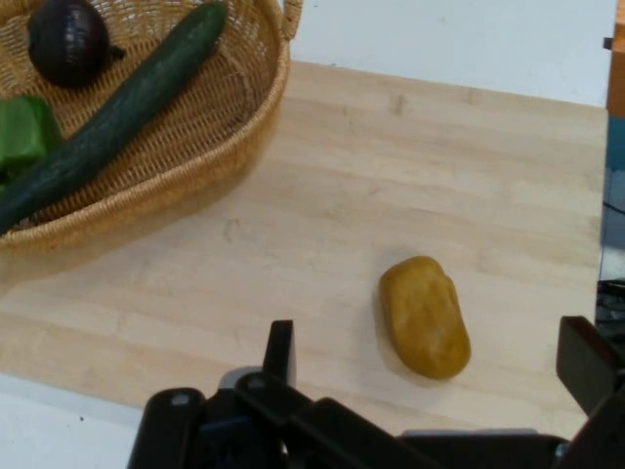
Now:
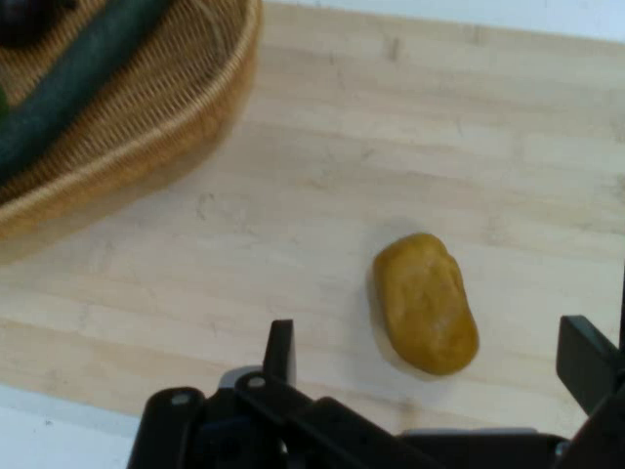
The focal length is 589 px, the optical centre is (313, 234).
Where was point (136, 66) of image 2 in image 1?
[175, 109]
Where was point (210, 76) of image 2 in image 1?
[239, 120]
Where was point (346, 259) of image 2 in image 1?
[355, 279]
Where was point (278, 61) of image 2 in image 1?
[299, 110]
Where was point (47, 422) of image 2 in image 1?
[81, 418]
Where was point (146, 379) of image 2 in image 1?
[175, 379]
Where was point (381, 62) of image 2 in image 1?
[388, 114]
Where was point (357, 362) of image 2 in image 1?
[364, 369]
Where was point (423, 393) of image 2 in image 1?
[421, 397]
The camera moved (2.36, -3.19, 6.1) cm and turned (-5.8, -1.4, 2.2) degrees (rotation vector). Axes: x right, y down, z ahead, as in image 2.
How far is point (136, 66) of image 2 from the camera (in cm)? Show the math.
Same point in image 1: (175, 109)
Lens distortion: small
With the camera's turn undone = (175, 109) rotated by (5.8, 1.4, -2.2) degrees = (181, 51)
Parallax in x = 181 - 136 = 45 px
Pixels from centre = 181 - 313 = -132 px
Depth = (focal length * move right - pixels from centre * move ahead) / parallax = (589 * 2.36 - (-132) * 6.1) / 45 = (1390.04 - (-805.2)) / 45 = 2195.24 / 45 = 48.8 cm
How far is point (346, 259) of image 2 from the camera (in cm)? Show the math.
Same point in image 1: (355, 279)
Lens distortion: small
With the camera's turn undone = (355, 279) rotated by (5.8, 1.4, -2.2) degrees = (370, 217)
Parallax in y = 217 - 259 = -42 px
Pixels from centre = 217 - 234 = -17 px
Depth = (focal length * move down - pixels from centre * move ahead) / parallax = (589 * (-3.19) - (-17) * 6.1) / (-42) = (-1878.91 - (-103.7)) / (-42) = -1775.21 / (-42) = 42.3 cm
